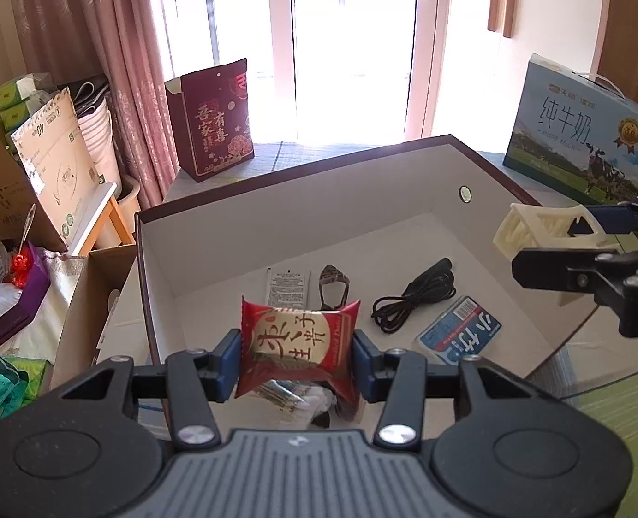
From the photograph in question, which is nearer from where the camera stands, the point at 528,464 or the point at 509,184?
the point at 528,464

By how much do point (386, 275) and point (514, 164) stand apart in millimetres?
359

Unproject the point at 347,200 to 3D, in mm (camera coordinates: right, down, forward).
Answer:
(32, -64, 373)

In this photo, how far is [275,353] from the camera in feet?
0.402

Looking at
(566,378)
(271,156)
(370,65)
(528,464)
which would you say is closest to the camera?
(528,464)

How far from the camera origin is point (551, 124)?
433 mm

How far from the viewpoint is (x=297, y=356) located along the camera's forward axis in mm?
122

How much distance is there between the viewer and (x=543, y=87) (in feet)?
1.322

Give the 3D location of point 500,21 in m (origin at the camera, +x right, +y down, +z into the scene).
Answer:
(0.410, -0.513, 0.532)

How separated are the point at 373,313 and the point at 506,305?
0.152 metres

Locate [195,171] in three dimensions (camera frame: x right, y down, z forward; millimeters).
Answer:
(-185, -132, 477)

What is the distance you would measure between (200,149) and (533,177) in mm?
560

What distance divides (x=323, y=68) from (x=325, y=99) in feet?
0.359

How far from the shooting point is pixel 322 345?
0.123 meters

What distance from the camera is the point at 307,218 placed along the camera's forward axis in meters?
0.365

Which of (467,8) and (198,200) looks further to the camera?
(467,8)

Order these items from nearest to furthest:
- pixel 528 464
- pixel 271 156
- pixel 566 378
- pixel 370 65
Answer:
pixel 528 464 → pixel 566 378 → pixel 271 156 → pixel 370 65

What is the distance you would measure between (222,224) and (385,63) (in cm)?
99.4

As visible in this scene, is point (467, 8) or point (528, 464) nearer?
point (528, 464)

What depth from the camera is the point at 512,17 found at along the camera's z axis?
1.625 feet

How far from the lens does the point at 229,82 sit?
0.426 metres

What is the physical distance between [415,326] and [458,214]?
0.146 m

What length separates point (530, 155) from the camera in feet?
1.602
